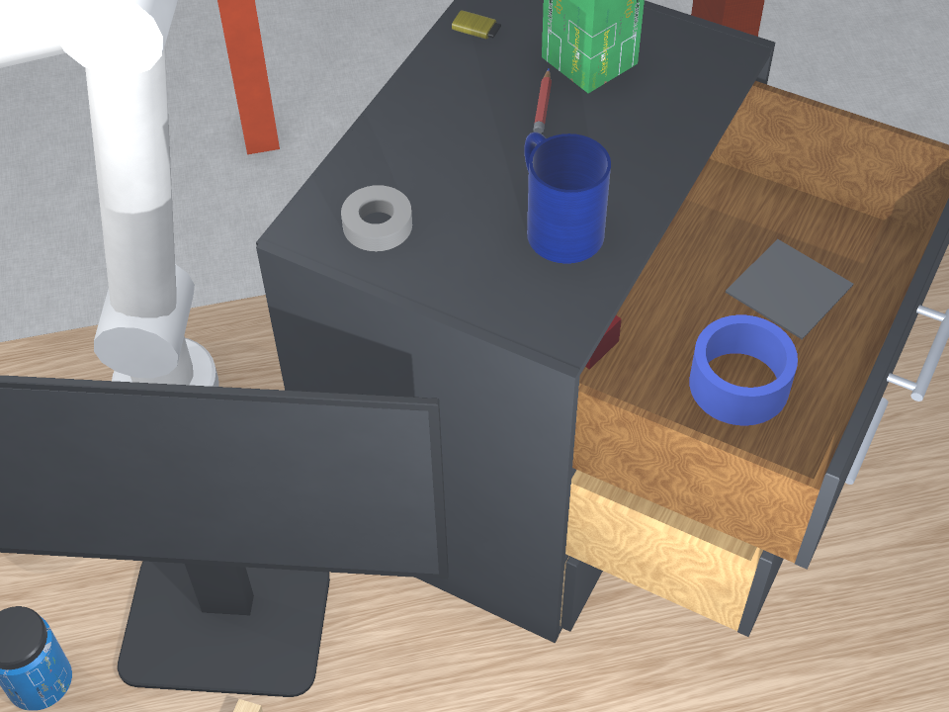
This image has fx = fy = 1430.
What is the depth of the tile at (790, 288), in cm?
147.9
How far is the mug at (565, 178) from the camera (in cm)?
124.2
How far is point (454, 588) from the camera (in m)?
1.619
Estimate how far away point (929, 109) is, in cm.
334.9
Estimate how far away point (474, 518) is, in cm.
146.9
